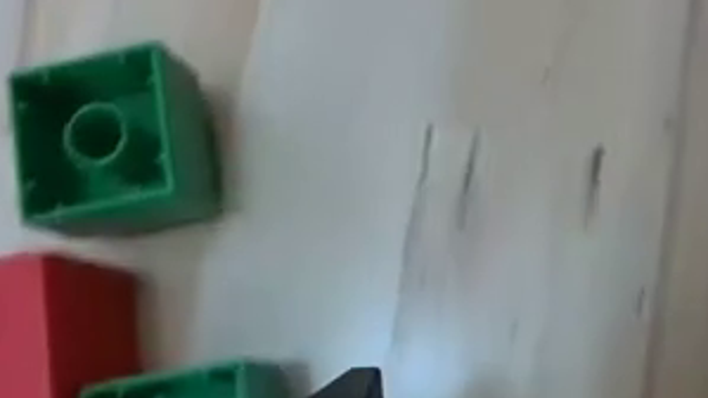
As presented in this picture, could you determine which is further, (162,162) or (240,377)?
(162,162)

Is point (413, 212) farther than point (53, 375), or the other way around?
point (413, 212)

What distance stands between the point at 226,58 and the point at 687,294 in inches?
4.55

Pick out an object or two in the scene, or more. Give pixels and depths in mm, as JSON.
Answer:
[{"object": "red block", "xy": [15, 396], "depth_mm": 146}]

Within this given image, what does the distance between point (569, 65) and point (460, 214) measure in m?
0.041

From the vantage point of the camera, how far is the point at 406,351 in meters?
0.160

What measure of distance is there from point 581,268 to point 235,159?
0.263 feet

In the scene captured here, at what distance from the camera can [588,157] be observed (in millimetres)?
160

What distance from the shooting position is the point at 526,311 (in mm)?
156

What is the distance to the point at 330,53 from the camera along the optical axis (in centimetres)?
18.0

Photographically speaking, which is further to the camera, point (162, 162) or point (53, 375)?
point (162, 162)

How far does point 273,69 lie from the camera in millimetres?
182

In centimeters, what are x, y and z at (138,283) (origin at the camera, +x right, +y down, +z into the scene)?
(-4.6, 1.9, 17.8)

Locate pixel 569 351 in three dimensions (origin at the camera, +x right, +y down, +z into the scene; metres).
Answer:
(0.045, 0.031, 0.152)

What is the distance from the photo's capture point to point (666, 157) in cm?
15.6

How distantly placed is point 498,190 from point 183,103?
6.8 cm

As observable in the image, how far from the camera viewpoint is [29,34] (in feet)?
0.654

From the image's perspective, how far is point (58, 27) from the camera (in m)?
0.198
